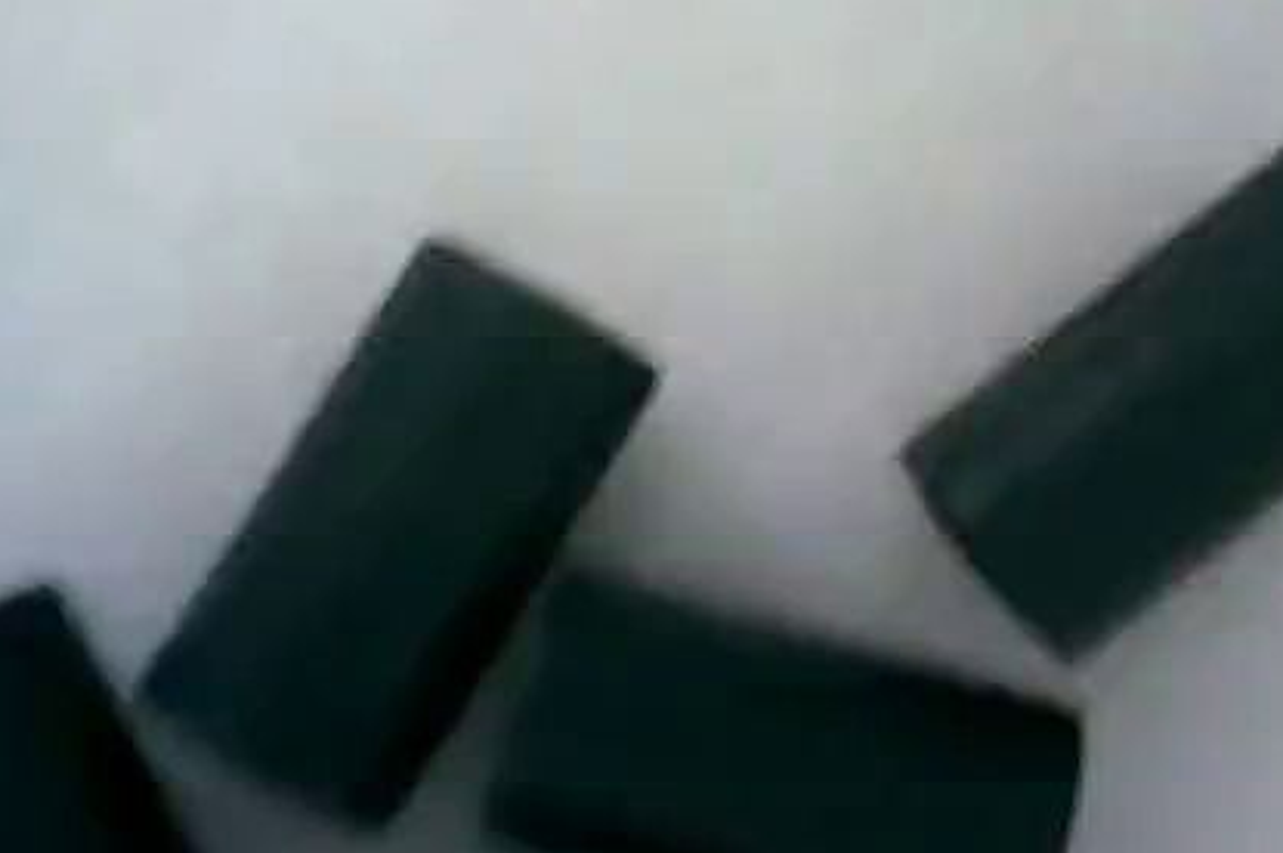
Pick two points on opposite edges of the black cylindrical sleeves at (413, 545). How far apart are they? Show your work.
True size: about 3.8 cm
Opposite edges: (283, 462), (520, 613)
Apparent size = sqrt((520 - 283)^2 + (613 - 462)^2) = 281 px
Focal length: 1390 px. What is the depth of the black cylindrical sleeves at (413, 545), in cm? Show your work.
Distance from the camera = focal length * true size / apparent size = 1390 * 3.8 / 281 = 18.8 cm
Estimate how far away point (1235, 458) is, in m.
0.19
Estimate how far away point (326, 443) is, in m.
0.19
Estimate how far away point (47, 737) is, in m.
0.20
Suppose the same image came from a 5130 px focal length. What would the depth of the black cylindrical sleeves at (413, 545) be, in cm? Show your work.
Distance from the camera = focal length * true size / apparent size = 5130 * 3.8 / 281 = 69.4 cm
